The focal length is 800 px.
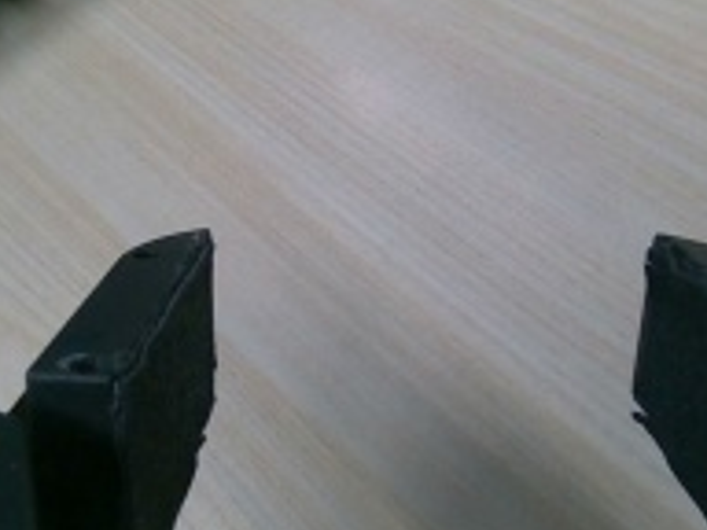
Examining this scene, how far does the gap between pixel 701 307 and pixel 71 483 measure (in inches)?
2.52

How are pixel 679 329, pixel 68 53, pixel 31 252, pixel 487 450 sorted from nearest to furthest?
pixel 679 329 → pixel 487 450 → pixel 31 252 → pixel 68 53

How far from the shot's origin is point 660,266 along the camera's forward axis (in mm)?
92

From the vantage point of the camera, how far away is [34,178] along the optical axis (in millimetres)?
178

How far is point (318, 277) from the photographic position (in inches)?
6.09

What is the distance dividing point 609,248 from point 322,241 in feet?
0.178

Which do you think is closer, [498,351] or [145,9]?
[498,351]

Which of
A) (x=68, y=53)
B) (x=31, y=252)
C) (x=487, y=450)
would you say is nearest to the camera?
(x=487, y=450)

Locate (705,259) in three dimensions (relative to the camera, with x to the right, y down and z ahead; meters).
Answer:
(0.039, -0.001, 0.089)

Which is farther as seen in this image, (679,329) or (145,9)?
(145,9)

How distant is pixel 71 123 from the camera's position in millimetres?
182

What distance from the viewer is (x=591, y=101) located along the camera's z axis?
6.29 inches

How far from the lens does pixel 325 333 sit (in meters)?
0.150

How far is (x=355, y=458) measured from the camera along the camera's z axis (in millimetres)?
139

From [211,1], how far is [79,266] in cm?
7.2

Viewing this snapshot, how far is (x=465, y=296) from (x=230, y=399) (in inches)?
1.85

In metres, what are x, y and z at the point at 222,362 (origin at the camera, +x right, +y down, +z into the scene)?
(-0.025, 0.018, 0.151)

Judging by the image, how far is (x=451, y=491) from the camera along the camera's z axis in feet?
0.441

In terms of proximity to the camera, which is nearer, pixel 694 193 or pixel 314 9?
pixel 694 193

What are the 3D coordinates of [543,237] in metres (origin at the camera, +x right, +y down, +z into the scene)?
(0.035, -0.005, 0.150)

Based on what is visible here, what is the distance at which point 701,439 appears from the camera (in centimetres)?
8.5

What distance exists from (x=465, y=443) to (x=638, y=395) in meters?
0.044
